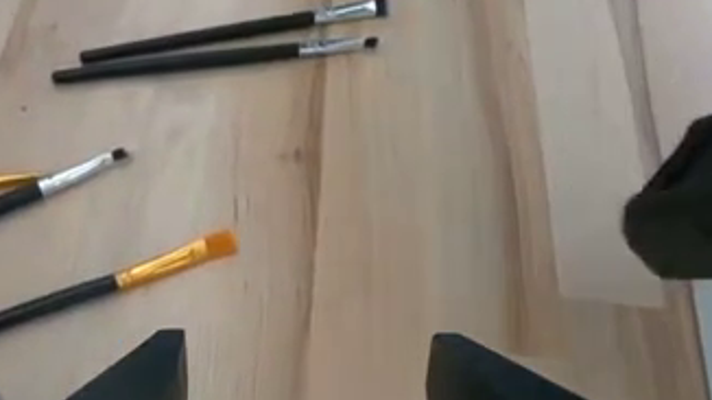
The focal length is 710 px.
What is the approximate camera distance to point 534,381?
8.9cm

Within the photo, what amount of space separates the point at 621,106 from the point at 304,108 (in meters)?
0.142

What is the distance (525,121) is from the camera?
322 mm

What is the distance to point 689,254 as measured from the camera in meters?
0.156

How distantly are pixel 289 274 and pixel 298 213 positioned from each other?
0.027m

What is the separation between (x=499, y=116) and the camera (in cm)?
32.1

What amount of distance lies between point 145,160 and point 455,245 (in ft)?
0.410

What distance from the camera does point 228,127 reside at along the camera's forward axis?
0.290 m

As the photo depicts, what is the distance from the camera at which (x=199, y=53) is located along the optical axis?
1.001 feet

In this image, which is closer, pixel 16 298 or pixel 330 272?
pixel 16 298

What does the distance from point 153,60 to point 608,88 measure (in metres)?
0.202

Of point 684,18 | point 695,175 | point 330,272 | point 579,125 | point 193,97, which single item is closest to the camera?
point 695,175

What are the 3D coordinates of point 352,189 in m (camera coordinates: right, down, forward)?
(-0.002, -0.004, 0.285)

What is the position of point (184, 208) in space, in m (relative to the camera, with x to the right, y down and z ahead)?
(-0.065, 0.003, 0.264)

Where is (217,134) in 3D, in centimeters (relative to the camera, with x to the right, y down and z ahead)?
(-5.7, -2.6, 28.6)

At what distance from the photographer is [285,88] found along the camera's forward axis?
307 mm

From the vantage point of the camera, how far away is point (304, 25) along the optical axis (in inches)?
12.89

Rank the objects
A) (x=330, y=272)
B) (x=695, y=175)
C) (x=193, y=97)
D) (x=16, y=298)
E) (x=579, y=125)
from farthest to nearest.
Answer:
1. (x=579, y=125)
2. (x=193, y=97)
3. (x=330, y=272)
4. (x=16, y=298)
5. (x=695, y=175)

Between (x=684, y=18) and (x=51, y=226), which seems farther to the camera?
(x=684, y=18)

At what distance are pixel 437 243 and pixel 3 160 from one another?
6.72 inches

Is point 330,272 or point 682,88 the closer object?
point 330,272

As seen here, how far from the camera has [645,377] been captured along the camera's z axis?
0.867ft

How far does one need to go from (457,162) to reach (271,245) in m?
0.088
